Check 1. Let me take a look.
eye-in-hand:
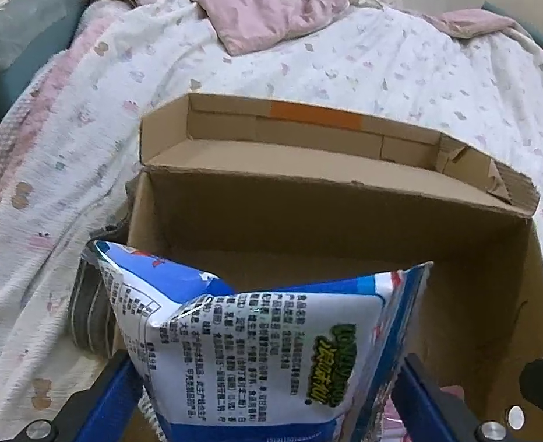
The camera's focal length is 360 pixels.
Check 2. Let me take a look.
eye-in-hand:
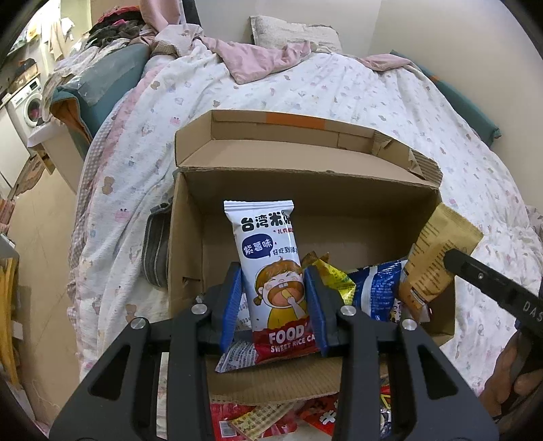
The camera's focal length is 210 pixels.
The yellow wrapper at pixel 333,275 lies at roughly 0.173m from the camera.
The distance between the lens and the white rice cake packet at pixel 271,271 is 0.109m.
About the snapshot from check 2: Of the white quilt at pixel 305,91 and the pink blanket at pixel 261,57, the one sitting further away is the pink blanket.
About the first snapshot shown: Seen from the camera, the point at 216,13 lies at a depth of 0.667m.
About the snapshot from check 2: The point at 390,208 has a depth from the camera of 0.249m.
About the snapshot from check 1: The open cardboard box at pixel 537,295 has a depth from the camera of 0.208m.
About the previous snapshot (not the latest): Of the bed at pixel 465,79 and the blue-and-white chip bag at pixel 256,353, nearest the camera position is the blue-and-white chip bag.
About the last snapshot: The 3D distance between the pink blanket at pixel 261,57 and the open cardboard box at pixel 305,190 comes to 0.679m.
